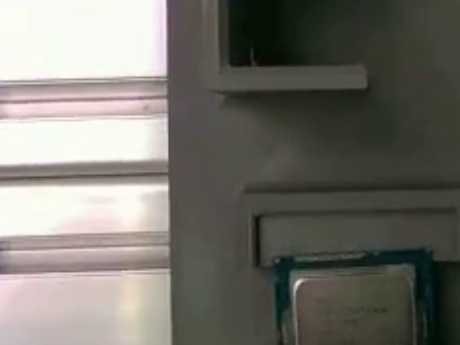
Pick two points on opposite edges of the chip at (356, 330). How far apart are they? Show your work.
Physical span ≈ 3.6 cm
Edges: (279, 334), (432, 327)
Span in the image = √((432 - 279)² + (334 - 327)²) = 153 px
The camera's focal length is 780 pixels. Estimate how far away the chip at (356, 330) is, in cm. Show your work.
Depth = focal length · physical span / span in the image = 780 · 3.6 / 153 = 18.4 cm
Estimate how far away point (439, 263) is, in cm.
19.5
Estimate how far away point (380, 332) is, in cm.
18.1
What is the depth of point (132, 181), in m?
0.200
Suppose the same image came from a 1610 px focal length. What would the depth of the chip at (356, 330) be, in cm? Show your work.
Depth = focal length · physical span / span in the image = 1610 · 3.6 / 153 = 37.9 cm
